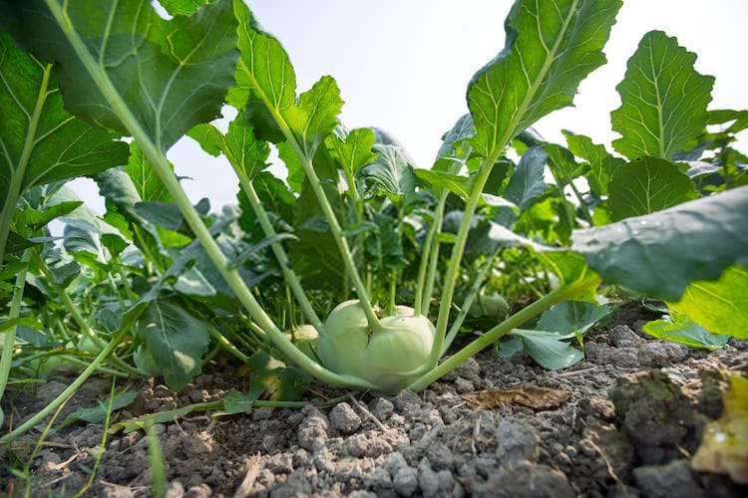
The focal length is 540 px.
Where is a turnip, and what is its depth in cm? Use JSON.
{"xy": [377, 346], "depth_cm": 41.8}
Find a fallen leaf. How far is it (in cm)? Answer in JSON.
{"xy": [519, 397], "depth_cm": 40.5}
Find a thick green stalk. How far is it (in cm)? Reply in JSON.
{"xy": [458, 255], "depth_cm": 40.4}
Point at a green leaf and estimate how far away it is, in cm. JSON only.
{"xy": [660, 100], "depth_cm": 58.2}
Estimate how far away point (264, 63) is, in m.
0.421
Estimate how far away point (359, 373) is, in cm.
43.0
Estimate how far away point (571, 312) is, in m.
0.554
